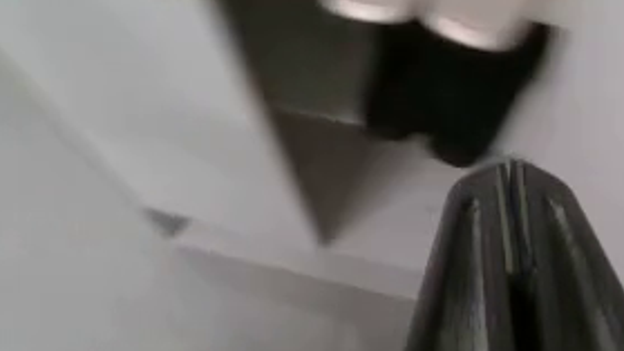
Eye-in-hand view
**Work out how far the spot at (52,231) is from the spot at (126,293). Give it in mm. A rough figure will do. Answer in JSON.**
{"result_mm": 164}

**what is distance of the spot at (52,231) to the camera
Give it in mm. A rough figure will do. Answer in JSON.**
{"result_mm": 1193}

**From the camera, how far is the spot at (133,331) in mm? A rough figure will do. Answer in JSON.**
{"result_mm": 1099}

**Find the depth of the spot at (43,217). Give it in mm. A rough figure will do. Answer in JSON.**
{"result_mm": 1206}

